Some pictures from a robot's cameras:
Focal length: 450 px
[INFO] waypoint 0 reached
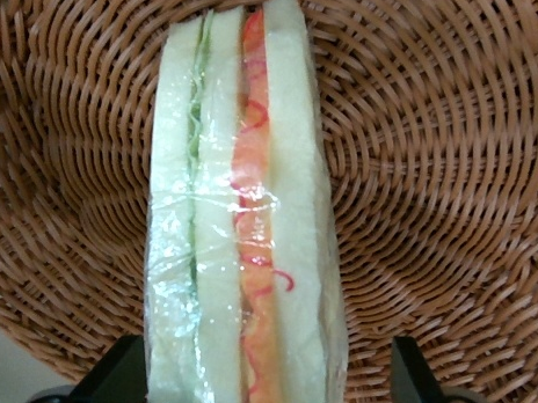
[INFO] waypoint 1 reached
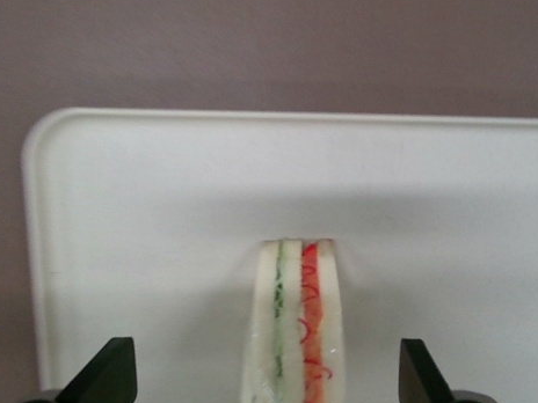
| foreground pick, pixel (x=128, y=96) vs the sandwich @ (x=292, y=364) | sandwich @ (x=292, y=364) |
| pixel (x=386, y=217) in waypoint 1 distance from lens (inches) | 11.5 |
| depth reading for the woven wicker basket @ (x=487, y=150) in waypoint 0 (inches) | 6.6 |
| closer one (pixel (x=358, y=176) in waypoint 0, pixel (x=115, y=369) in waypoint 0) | pixel (x=115, y=369) in waypoint 0 |
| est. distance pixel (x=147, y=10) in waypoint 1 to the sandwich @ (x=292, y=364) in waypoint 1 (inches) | 8.7 |
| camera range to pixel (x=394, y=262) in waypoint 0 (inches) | 8.0 |
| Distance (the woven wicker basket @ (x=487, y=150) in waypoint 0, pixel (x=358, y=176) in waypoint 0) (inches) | 2.0 |
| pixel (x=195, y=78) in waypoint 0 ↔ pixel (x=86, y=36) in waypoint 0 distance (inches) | 2.7 |
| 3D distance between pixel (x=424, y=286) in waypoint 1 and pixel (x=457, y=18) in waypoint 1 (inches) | 7.0 |
